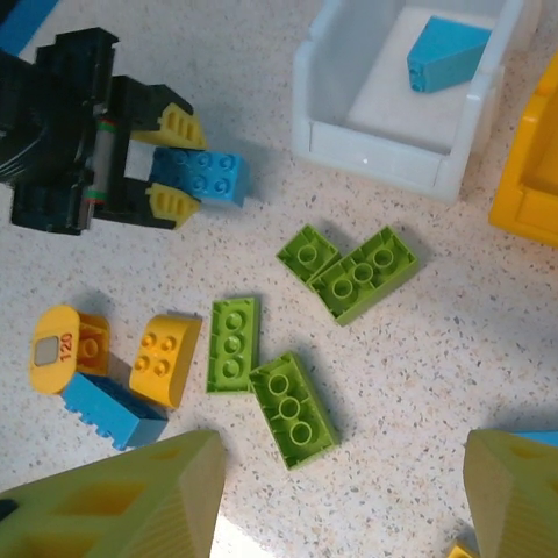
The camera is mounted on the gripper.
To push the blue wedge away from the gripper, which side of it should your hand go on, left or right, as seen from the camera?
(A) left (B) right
(A) left

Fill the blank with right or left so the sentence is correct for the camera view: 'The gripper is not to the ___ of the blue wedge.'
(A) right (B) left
(A) right

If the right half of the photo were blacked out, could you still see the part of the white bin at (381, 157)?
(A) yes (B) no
(B) no

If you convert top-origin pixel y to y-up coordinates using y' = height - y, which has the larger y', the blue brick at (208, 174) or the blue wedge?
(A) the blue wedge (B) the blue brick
(A) the blue wedge

